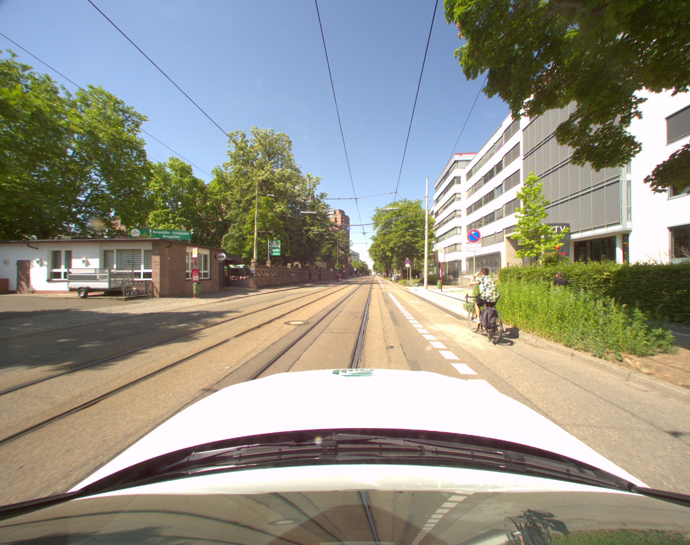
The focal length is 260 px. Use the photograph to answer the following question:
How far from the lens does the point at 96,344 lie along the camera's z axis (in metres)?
5.49

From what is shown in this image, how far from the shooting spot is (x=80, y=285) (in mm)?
13956

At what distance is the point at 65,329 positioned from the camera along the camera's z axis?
23.3 ft

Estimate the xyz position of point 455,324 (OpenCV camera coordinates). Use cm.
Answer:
(320, 160, 786)

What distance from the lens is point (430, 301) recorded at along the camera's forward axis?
582 inches

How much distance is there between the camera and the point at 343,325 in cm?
739

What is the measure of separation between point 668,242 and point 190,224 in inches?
2120

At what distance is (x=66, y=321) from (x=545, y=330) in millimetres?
13781

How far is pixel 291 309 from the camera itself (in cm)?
1093

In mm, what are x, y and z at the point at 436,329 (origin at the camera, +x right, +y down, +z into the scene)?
(2373, 1566, 7023)

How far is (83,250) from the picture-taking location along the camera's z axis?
616 inches

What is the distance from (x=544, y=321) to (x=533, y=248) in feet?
41.6

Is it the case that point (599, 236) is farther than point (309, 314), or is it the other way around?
point (599, 236)

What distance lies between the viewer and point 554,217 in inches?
910

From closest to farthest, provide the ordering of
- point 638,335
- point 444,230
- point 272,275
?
1. point 638,335
2. point 272,275
3. point 444,230

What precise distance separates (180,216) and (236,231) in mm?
14591

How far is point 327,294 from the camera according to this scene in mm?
18422

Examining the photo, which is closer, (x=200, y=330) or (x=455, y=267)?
(x=200, y=330)

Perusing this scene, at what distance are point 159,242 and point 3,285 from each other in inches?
410

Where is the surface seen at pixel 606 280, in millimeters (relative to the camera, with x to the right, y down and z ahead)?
(9636, 334, 9706)

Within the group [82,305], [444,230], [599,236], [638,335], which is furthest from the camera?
[444,230]

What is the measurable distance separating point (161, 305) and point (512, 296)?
48.6ft

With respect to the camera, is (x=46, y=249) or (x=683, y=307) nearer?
(x=683, y=307)
